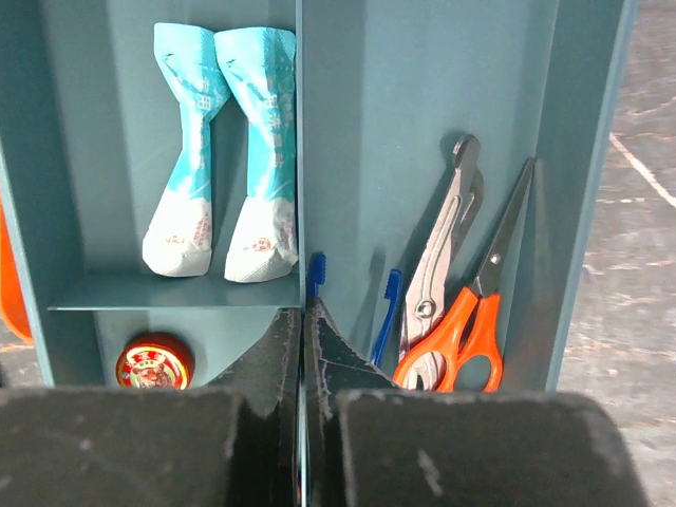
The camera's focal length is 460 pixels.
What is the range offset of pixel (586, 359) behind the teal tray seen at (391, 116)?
approx. 167 mm
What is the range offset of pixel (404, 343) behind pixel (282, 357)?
approx. 68 mm
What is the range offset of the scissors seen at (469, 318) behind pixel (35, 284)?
approx. 43 mm
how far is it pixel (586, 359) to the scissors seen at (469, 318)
approx. 191 mm
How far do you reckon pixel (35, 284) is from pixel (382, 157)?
approx. 108 mm
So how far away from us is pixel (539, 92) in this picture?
approx. 143 mm
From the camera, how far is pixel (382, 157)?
approx. 144 mm
